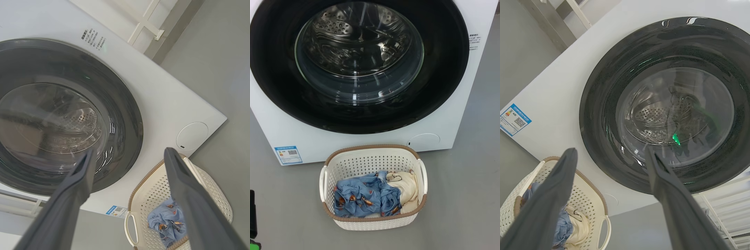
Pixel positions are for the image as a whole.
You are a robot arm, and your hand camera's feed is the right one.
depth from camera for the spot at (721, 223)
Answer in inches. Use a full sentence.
The camera is separated from the spot at (721, 223) by 82.7 in.
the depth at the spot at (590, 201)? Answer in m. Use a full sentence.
The estimated depth of the spot at (590, 201) from the camera is 0.577 m.
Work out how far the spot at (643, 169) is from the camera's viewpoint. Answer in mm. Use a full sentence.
Looking through the camera, the spot at (643, 169) is about 514 mm away.
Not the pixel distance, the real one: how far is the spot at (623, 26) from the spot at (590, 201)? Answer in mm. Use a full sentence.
Measured point to point, the spot at (623, 26) and the spot at (590, 201) are 525 mm apart.
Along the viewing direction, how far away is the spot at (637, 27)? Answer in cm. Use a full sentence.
Along the camera's viewing axis, the spot at (637, 27) is 33.2 cm out.
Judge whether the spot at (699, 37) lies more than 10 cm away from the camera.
Yes
